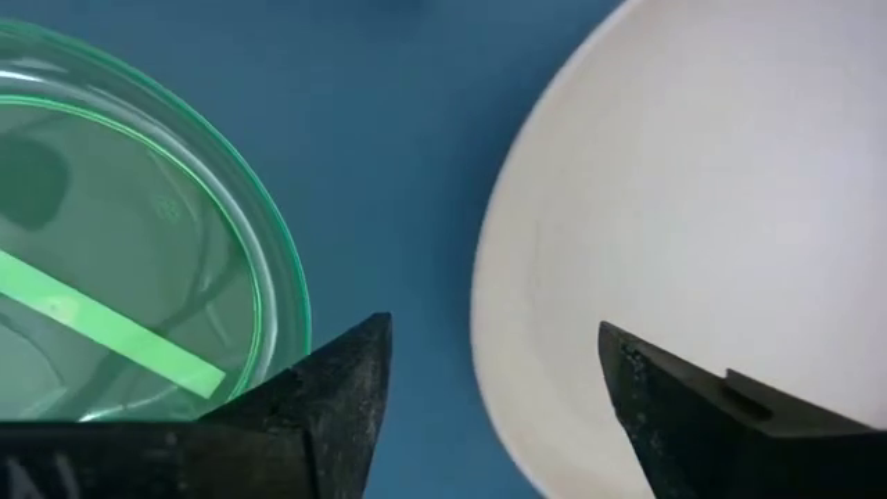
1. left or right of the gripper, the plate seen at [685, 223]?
Right.
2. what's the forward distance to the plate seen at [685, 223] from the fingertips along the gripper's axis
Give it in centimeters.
Approximately 5.1 centimeters.
